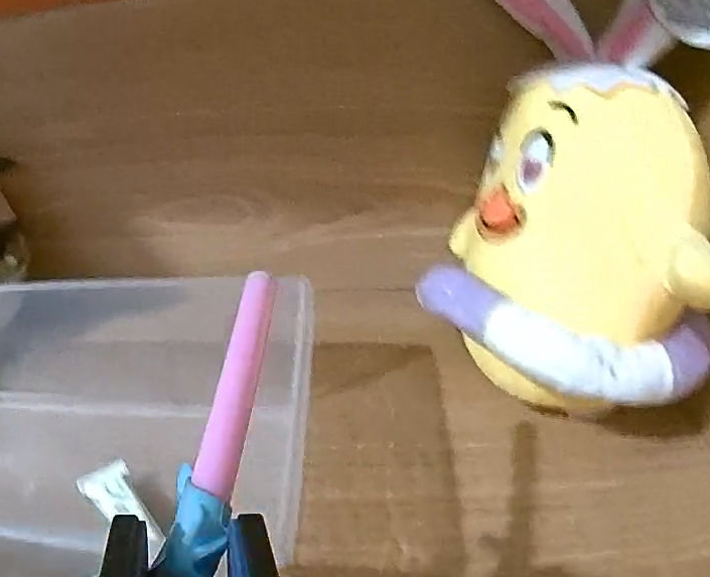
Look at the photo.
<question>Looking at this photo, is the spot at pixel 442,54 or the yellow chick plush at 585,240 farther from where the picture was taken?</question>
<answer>spot at pixel 442,54</answer>
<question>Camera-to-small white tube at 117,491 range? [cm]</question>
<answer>25.1</answer>
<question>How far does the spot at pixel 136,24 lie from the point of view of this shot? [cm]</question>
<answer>34.3</answer>
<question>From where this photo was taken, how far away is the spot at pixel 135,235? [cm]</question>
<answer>40.8</answer>
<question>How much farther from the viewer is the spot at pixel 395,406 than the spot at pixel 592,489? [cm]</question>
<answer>5.0</answer>
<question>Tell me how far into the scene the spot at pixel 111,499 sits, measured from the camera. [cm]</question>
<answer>24.6</answer>
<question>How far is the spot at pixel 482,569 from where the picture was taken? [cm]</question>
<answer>24.2</answer>
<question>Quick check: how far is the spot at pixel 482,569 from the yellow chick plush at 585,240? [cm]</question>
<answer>14.6</answer>
